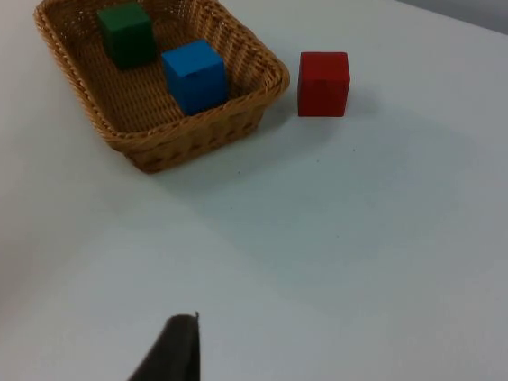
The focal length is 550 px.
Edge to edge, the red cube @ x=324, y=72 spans 0.05 metres.
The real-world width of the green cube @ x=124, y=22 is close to 0.06 metres.
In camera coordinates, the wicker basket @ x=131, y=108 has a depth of 0.60 metres.
